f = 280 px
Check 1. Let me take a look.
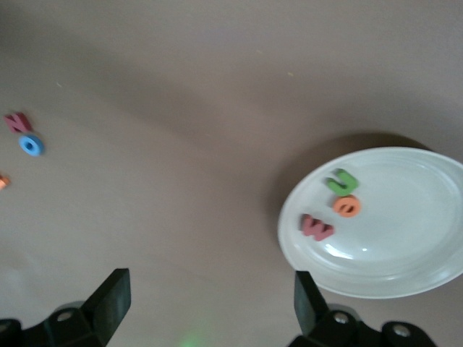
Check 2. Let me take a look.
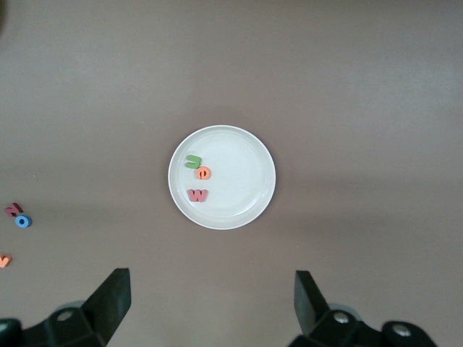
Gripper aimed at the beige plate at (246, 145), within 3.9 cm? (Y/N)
N
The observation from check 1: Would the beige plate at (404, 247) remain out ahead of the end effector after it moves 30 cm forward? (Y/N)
N
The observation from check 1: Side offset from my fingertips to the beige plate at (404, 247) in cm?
right: 20.4 cm
